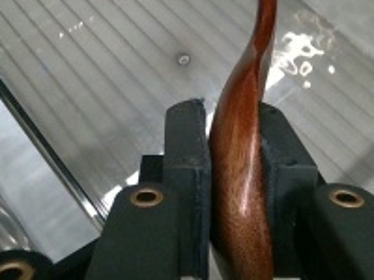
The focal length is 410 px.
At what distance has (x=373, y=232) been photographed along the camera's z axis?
63 millimetres

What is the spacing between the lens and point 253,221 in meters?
0.078

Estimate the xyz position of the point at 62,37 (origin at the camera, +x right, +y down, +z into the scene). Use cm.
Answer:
(-6.7, -5.5, 21.2)

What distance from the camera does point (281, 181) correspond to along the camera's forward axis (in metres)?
0.078

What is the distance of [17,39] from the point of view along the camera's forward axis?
21.2cm

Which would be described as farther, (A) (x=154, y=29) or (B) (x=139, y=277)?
(A) (x=154, y=29)

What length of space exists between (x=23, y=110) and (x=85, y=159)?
0.136ft

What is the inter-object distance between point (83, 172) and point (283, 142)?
0.121 meters

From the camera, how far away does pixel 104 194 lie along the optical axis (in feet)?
0.595

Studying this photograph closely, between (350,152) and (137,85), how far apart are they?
0.106 meters

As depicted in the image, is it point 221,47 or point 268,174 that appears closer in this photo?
point 268,174

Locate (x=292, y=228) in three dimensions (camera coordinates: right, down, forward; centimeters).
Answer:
(2.0, 1.7, 8.0)

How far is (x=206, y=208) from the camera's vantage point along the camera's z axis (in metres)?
0.079

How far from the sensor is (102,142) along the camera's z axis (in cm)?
19.0

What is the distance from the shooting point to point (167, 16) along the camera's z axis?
8.50 inches

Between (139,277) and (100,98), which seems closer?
(139,277)
